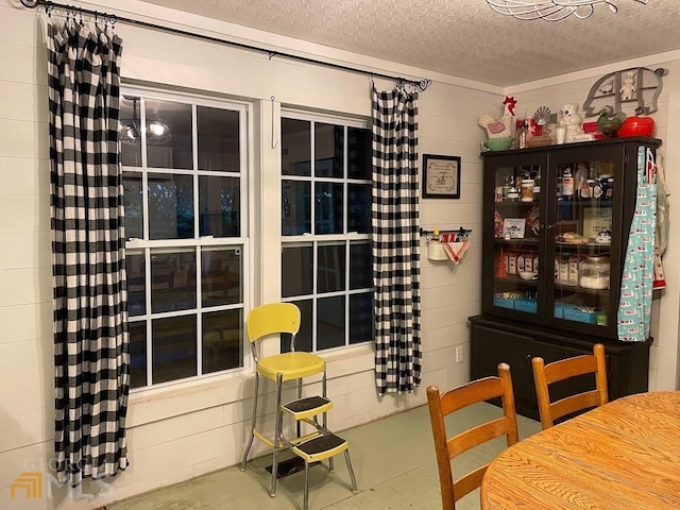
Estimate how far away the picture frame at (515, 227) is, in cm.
388.3
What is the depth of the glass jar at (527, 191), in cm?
375.5
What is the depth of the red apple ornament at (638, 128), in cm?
321.4
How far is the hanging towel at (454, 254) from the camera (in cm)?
377.3
